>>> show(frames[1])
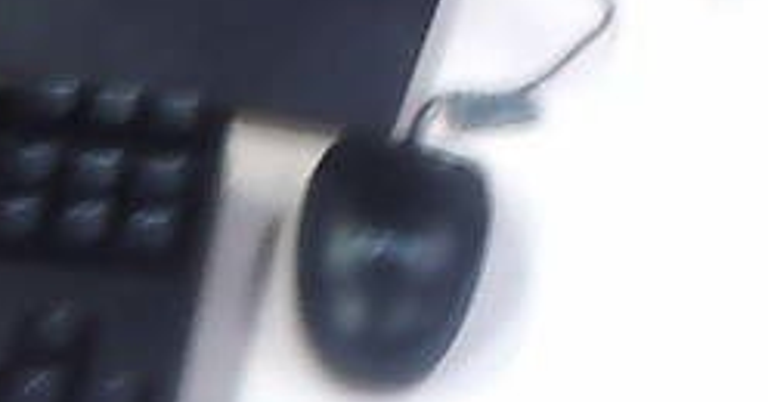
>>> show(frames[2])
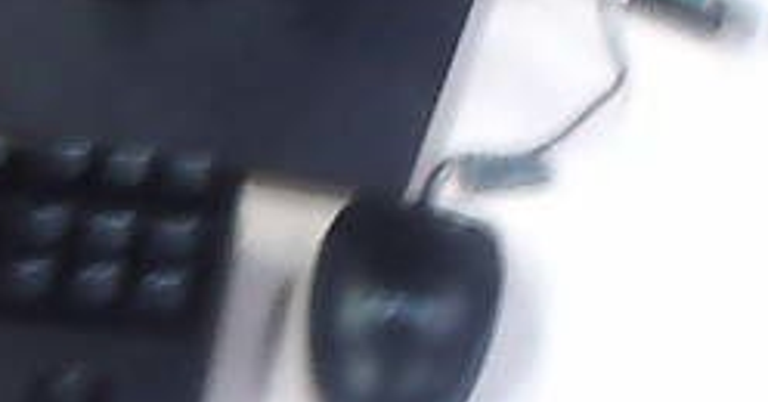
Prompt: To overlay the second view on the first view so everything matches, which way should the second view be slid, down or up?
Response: Up.

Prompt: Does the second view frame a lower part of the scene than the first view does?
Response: No.

